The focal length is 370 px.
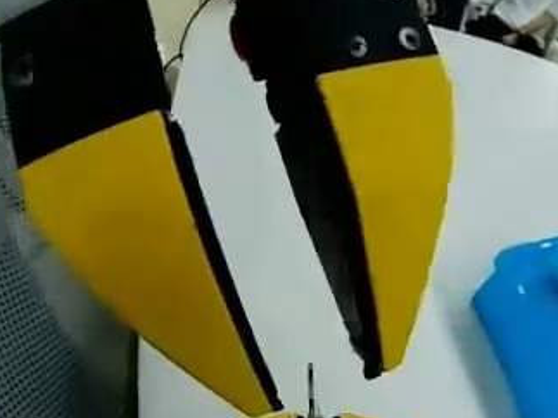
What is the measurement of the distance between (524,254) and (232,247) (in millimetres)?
203

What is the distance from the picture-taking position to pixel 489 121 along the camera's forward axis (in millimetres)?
405

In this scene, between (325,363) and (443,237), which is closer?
(325,363)

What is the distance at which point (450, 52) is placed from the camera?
0.552 m

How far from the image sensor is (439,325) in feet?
0.719

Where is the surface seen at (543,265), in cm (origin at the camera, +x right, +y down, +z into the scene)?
(21.0, 4.2, 23.3)

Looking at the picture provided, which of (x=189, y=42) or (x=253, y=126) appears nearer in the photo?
(x=253, y=126)

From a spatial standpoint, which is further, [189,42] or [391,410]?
[189,42]

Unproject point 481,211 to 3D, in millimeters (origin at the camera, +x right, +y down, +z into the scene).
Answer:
(181, 0, 294)

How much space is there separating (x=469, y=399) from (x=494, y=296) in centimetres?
7.0

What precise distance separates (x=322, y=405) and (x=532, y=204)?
11.51 inches

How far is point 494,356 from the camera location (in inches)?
7.98

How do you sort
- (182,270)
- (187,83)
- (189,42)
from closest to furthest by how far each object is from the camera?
(182,270), (187,83), (189,42)

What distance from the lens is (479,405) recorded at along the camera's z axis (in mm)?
181

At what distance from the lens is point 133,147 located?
58 mm

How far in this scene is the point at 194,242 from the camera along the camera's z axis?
2.52 inches

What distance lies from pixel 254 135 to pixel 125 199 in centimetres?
28.3

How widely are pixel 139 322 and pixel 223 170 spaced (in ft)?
0.799

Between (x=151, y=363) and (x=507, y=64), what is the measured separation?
751 millimetres

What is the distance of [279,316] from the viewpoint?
21.9 centimetres

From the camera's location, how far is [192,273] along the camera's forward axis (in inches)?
2.56

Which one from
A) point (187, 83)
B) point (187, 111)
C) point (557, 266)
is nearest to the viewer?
point (557, 266)

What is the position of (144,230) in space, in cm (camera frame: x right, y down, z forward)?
(-2.4, 0.4, 6.1)
